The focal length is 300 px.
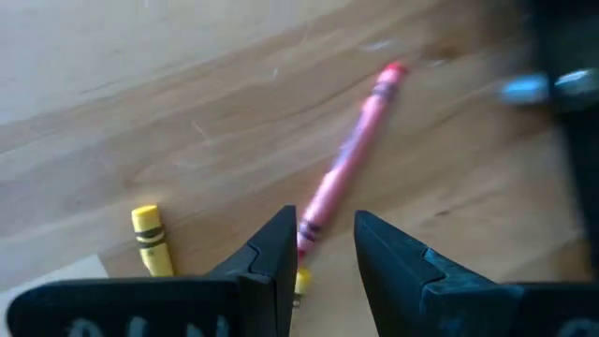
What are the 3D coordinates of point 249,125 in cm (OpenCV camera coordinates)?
(-2.1, -1.7, 11.7)

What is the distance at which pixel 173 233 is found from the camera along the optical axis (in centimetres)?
11.7

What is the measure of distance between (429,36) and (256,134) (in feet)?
0.270

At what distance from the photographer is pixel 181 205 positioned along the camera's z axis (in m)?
0.116

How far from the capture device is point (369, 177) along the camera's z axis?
129 millimetres

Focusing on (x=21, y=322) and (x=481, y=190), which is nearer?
(x=21, y=322)

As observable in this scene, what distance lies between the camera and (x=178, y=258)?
11.8cm

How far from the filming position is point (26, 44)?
0.328 feet

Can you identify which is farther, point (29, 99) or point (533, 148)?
point (533, 148)

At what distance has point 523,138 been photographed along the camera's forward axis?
141mm

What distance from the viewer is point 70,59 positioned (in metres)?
0.103

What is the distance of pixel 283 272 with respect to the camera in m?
0.068

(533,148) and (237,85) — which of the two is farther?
(533,148)

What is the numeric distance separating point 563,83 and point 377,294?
109 millimetres

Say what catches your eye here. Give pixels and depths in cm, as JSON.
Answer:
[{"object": "pink crayon", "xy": [348, 160], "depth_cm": 12.6}]

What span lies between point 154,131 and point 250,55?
0.045 meters

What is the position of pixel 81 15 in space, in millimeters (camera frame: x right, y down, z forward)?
(-76, -52, 102)
